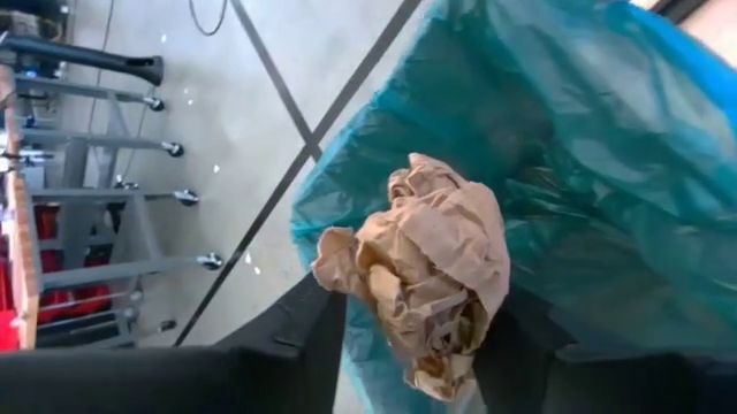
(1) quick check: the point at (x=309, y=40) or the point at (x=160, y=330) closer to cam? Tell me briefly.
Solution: Looks like the point at (x=309, y=40).
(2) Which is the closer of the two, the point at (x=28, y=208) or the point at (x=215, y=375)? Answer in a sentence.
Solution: Pretty sure it's the point at (x=215, y=375).
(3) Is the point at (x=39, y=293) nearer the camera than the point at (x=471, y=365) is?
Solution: No.
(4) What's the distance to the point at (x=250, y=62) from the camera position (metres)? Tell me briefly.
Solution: 2.15 metres from the camera.
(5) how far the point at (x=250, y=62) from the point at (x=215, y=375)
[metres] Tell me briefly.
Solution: Roughly 2.39 metres in a straight line.
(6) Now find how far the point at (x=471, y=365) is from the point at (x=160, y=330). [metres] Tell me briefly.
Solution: Approximately 3.90 metres.
